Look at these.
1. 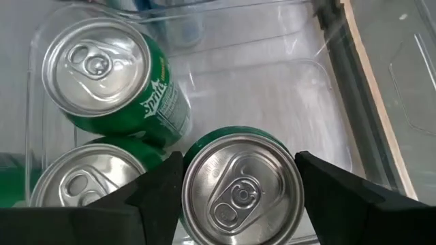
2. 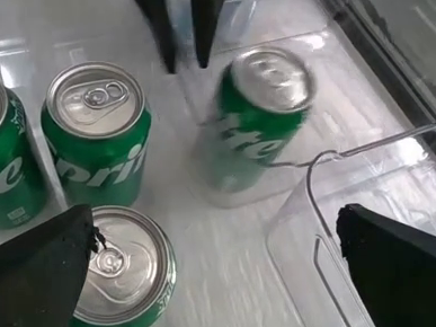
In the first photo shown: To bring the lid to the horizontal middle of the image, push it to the right.
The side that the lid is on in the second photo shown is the left.
